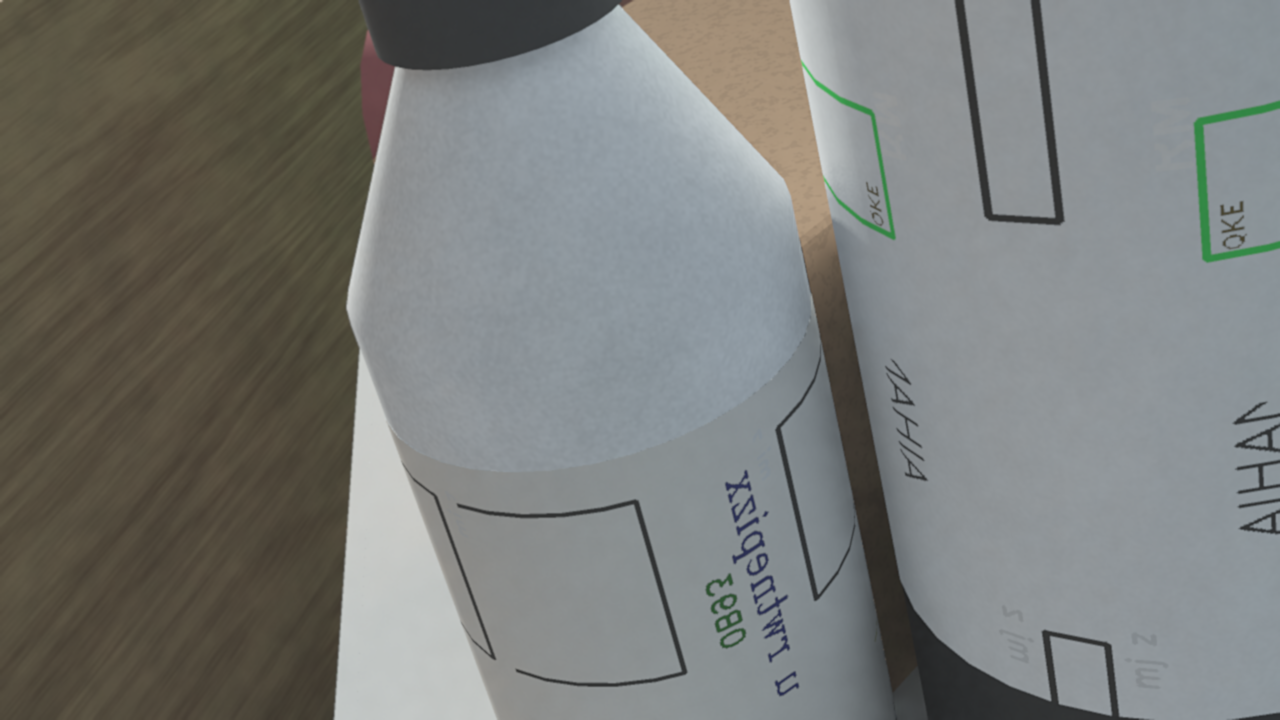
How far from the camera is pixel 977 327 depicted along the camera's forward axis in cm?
17.8

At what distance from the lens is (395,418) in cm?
20.2

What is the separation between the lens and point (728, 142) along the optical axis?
0.196 m

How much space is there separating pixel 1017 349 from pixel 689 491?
0.042 metres

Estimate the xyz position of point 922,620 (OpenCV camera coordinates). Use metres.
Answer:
(0.038, 0.035, 0.222)

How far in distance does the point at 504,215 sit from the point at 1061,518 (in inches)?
2.77

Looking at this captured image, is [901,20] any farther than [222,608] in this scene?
No

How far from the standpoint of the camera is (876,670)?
0.231 meters

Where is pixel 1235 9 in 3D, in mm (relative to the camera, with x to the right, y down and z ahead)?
(54, -31, 150)

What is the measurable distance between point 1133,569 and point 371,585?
17.7cm

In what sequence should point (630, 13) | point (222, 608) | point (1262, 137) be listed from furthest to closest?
point (222, 608)
point (630, 13)
point (1262, 137)

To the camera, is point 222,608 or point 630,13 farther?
point 222,608

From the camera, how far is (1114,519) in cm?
18.3

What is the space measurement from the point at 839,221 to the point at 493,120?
0.043m

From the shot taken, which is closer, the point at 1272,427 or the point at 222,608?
the point at 1272,427

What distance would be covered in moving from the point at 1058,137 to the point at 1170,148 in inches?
0.41

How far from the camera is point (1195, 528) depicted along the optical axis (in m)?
0.181

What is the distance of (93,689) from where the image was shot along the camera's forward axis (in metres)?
0.838

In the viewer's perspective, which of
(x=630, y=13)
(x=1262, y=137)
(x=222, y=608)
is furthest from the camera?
(x=222, y=608)

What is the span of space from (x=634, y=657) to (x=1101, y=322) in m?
0.071

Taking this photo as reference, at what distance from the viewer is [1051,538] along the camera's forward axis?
0.189 meters

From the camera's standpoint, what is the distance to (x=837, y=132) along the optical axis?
0.602 ft

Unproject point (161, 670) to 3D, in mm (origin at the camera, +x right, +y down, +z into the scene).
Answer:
(-254, 165, 888)
